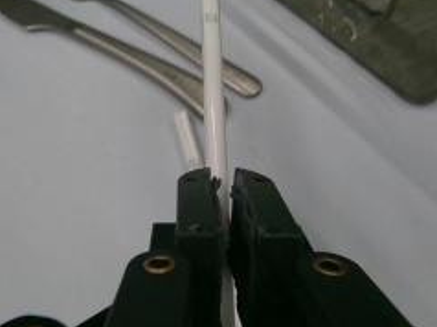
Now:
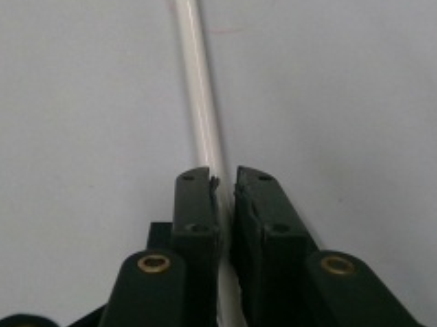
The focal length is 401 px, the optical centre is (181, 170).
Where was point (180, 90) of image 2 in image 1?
hidden
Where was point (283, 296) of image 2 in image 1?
on the gripper
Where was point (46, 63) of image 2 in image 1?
[103, 254]
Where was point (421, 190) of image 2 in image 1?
out of view
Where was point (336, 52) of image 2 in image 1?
[321, 223]
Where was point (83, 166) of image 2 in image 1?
out of view
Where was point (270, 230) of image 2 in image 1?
on the gripper
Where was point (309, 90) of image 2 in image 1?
hidden
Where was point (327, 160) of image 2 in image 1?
hidden
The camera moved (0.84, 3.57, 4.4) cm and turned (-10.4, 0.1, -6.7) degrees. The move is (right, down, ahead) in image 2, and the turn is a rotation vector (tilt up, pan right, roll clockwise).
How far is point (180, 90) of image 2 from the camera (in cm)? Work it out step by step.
Same point in image 1: hidden, so can't triangulate
Estimated depth ≈ 12.5 cm
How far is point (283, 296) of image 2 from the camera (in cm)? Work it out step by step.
Same point in image 1: it moves with the camera, so can't triangulate
Estimated depth ≈ 7.0 cm
